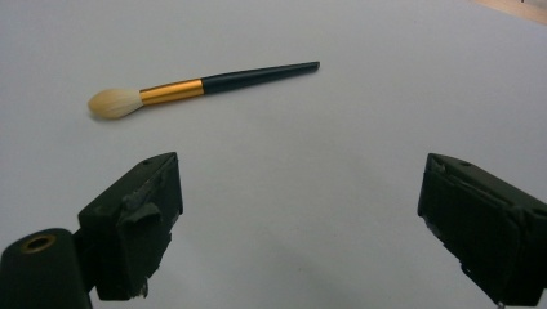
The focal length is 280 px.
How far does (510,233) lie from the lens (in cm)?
6.1

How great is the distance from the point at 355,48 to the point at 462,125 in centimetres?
11.7

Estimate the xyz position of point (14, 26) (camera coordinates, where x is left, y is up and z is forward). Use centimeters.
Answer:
(24.4, 12.1, 26.4)

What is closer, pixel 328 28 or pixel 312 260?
pixel 312 260

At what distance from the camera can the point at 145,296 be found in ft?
0.46

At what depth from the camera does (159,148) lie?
19.3 centimetres

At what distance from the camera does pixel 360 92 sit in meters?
0.23

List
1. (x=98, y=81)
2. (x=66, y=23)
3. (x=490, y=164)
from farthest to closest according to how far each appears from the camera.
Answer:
(x=66, y=23), (x=98, y=81), (x=490, y=164)

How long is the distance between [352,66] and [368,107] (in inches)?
2.00

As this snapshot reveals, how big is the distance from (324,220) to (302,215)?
0.52 inches

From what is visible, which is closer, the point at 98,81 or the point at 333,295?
the point at 333,295

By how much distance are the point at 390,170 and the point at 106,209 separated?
6.79 inches

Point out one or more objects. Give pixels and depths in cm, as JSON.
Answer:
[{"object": "brush", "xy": [194, 86], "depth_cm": 21.4}]

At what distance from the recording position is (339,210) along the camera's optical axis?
172 millimetres

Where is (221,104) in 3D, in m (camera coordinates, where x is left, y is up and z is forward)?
(0.040, 0.038, 0.218)

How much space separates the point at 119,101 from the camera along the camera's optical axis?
19.9 centimetres

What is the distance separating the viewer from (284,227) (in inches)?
6.47

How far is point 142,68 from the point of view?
23.9 cm
